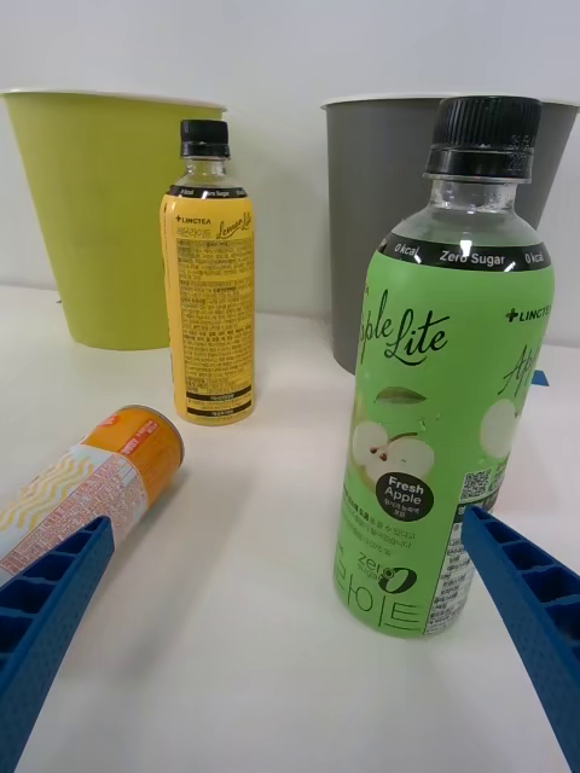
The distance from the camera to the green bottle at (441, 399) is 153 millimetres.
The maximum extent of the green bottle at (441, 399) is roughly 204 millimetres.
Measured across, the green bottle at (441, 399) comes to 58 millimetres.
